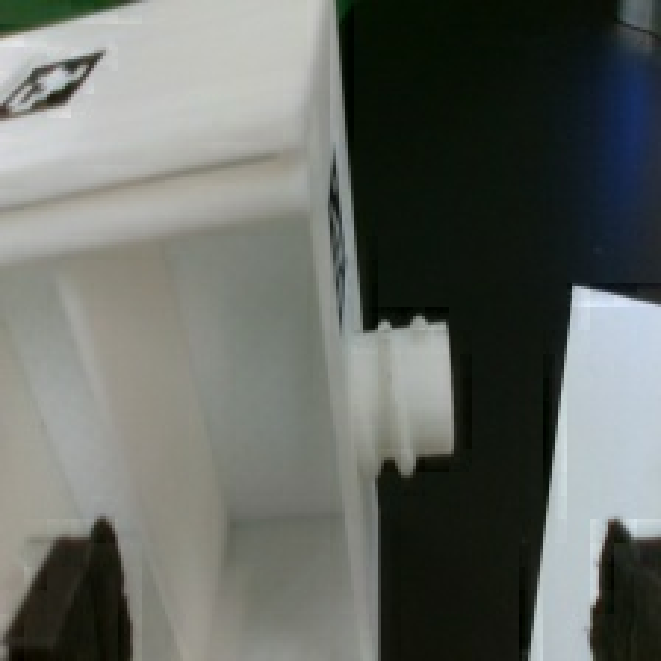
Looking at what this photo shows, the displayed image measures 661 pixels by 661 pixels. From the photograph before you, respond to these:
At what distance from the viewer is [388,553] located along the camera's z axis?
0.18 m

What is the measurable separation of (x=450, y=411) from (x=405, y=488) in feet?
0.23

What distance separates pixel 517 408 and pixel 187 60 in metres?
0.16

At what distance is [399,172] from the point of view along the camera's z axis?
32.3 centimetres

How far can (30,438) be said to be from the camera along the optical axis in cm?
18.2

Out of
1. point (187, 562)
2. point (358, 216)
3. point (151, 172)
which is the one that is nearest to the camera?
point (151, 172)

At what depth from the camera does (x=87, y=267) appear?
12.0cm

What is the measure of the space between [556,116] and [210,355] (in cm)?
26.6

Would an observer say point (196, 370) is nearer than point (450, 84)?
Yes

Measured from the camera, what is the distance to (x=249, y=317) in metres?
0.16

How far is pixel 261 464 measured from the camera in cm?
18.7

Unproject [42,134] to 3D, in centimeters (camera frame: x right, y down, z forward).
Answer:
(-5.9, -2.2, 9.5)

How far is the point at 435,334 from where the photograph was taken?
133 mm

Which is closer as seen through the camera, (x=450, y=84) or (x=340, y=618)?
(x=340, y=618)

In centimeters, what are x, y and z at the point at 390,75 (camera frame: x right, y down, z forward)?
(4.9, -12.4, 41.1)

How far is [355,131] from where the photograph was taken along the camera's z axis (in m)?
0.37

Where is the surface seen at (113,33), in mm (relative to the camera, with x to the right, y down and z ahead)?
(-59, -44, 125)

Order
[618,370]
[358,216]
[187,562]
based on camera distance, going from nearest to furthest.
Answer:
1. [187,562]
2. [618,370]
3. [358,216]

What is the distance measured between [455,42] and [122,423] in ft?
1.21

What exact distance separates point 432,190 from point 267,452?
16.8 centimetres

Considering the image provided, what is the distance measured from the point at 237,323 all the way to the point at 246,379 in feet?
0.05

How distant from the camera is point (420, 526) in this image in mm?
184
